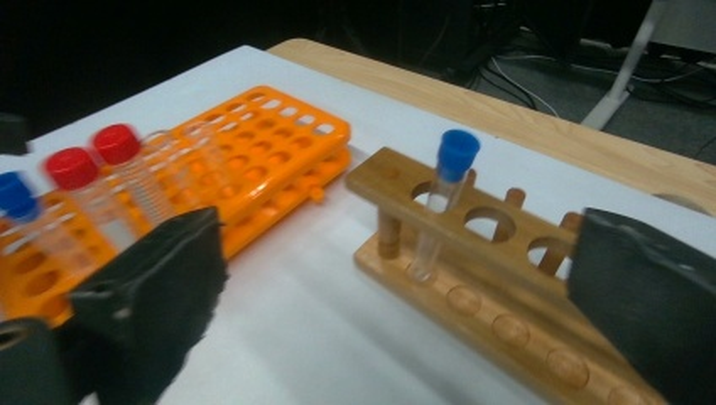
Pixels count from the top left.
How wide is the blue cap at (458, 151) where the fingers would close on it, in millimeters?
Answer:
14 millimeters
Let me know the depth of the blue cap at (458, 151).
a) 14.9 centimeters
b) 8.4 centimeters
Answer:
a
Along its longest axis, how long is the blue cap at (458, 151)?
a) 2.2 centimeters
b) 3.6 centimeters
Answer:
a
